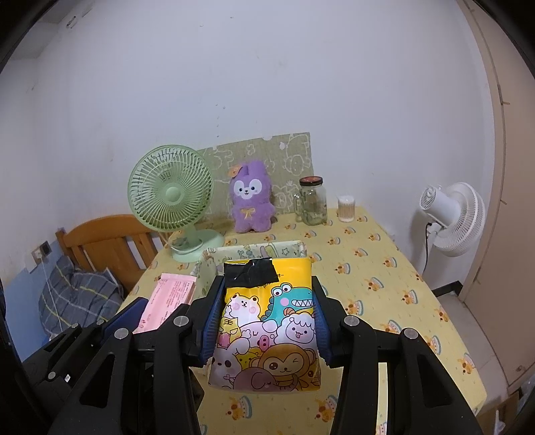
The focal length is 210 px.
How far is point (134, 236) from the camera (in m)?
0.78
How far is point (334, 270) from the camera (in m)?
0.43
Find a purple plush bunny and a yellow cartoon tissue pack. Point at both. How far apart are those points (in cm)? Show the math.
Purple plush bunny: at (253, 210), depth ≈ 62.2 cm
Yellow cartoon tissue pack: at (266, 348), depth ≈ 8.2 cm
Offset across the image ≈ 11.6 cm
Depth offset = 62.2 - 8.2 = 54.0 cm
Total distance = √(offset across the image² + depth offset²) = √(11.6² + 54.0²) = 55.2 cm
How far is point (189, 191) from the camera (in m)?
0.45
